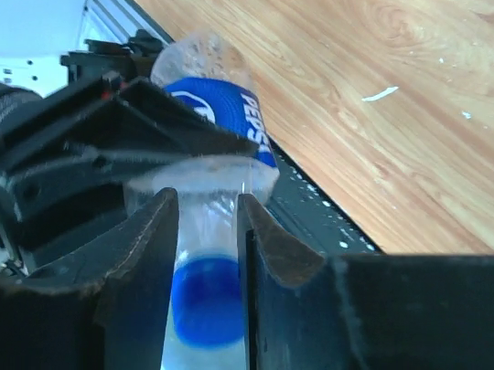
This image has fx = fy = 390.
Question: In pixel coordinates where y counts downward from the top row, which of the bottle at (200, 70) or the blue cap at (208, 319) has the larger y value?
Answer: The blue cap

Question: Pulled directly away from the camera, would the blue cap at (208, 319) lead the way ahead of the bottle at (200, 70)?
Answer: No

Question: With +z pointing forward from the camera, does the blue cap at (208, 319) have the greater z coordinate compared with the bottle at (200, 70)?
Answer: No

Question: If the photo were read like a map with north at the top, which of the blue cap at (208, 319) or the bottle at (200, 70) would be further north?
Answer: The bottle

